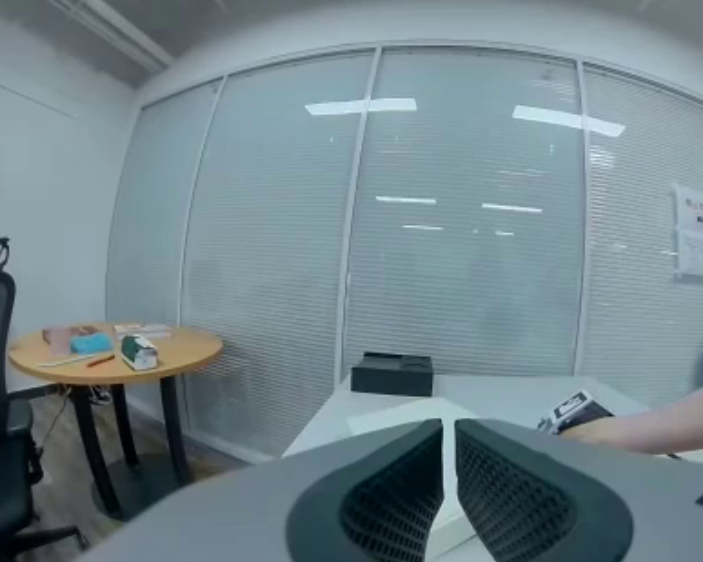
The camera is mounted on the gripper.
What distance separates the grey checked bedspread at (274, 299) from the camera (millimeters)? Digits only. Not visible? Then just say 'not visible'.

not visible

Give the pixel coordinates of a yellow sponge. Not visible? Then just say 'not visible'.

not visible

